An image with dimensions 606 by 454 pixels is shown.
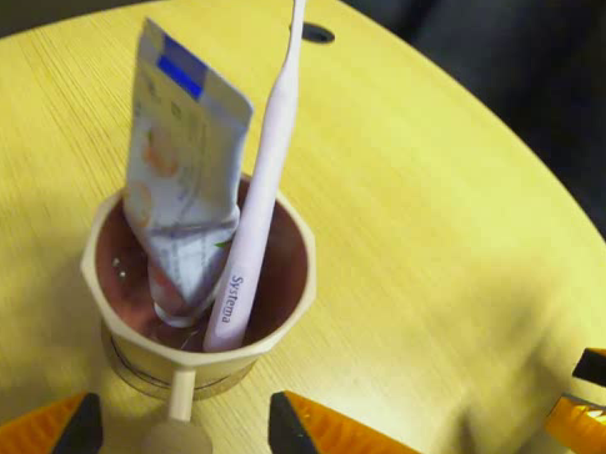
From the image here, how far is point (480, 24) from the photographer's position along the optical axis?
52.4cm

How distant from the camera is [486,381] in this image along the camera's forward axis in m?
0.251

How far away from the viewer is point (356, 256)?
26.6 centimetres

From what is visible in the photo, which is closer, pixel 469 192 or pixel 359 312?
pixel 359 312

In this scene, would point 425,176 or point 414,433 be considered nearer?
point 414,433

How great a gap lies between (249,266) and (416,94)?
35.1 centimetres

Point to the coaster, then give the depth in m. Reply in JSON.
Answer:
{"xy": [154, 389], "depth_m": 0.178}

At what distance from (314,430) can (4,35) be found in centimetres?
43.4

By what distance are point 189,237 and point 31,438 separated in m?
0.087

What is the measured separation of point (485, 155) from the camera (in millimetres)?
378

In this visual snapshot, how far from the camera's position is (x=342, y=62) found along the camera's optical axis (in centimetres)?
38.4

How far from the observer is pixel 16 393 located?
0.151 metres

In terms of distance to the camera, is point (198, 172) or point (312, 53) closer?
point (198, 172)

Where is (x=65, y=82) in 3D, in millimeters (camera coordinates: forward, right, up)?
(264, -185, 137)

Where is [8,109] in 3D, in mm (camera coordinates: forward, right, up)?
(234, -220, 107)

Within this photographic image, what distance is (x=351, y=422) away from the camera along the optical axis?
0.390ft

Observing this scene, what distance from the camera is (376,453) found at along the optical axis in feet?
0.319

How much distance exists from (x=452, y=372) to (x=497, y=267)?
110 mm
